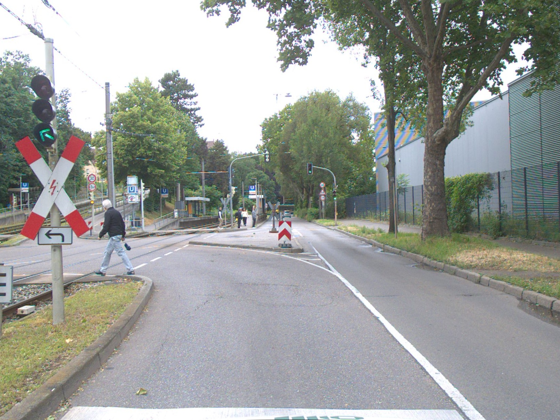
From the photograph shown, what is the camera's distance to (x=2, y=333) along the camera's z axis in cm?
706

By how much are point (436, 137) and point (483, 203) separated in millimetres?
8159

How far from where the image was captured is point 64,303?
9386 millimetres

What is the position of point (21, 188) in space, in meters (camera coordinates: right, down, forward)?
(-36.29, -2.82, 79.94)

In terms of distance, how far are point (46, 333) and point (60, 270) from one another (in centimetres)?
937

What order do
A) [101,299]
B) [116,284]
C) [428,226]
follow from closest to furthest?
[101,299] → [116,284] → [428,226]

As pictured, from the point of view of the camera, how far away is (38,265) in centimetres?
1794

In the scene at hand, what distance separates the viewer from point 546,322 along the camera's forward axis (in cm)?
807

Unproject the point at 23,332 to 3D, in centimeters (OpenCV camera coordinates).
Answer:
(-302, 137, 672)

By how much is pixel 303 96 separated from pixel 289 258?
59775 millimetres

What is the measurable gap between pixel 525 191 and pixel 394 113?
878cm

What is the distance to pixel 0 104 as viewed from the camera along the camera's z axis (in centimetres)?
7060

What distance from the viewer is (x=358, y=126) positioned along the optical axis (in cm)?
7260

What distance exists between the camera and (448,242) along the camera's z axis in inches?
710

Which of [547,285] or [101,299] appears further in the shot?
[547,285]

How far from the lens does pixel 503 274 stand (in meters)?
12.2

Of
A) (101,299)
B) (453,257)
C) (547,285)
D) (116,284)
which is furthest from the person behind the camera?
(453,257)

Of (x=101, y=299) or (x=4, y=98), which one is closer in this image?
(x=101, y=299)

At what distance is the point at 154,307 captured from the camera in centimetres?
888

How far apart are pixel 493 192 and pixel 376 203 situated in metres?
28.7

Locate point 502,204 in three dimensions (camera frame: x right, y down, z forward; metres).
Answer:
(9.17, -0.22, 23.15)

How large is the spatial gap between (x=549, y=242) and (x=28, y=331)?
16970mm

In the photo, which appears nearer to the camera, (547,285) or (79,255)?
(547,285)
